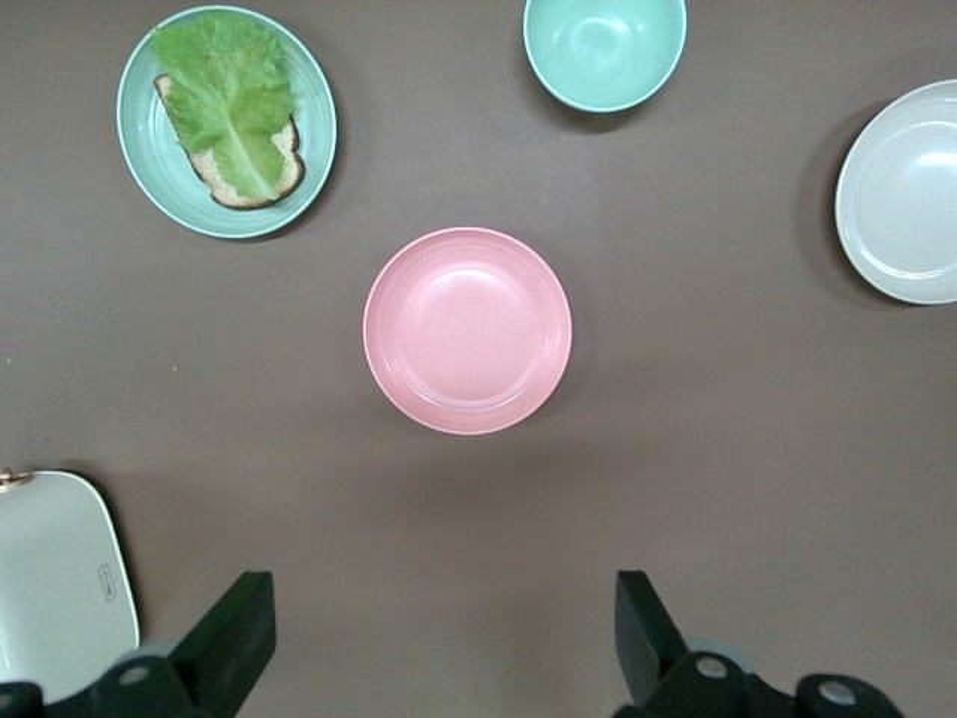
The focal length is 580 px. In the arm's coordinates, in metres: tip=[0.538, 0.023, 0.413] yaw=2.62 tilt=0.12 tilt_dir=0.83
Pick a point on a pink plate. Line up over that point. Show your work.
Pink plate: at (467, 329)
Where the gripper would land: (483, 343)
Gap right in the picture ≈ -0.016 m
Gap up in the picture ≈ 0.013 m
Picture right, in the arm's axes = (cos(yaw), sin(yaw)) = (cos(2.62), sin(2.62)) = (-0.867, 0.498)
Picture up, in the arm's axes = (-sin(yaw), cos(yaw)) = (-0.498, -0.867)
Move = gap right · picture right + gap up · picture up = -0.016 · (-0.867, 0.498) + 0.013 · (-0.498, -0.867) = (0.007, -0.019) m
Goal = tip + move = (0.538, 0.023) + (0.007, -0.019) = (0.545, 0.004) m
Length of the move = √(0.007² + (-0.019)²) = 0.02025 m
Lined up before the move (within 0.02 m)? 0.02025 ≥ 0.02, so no
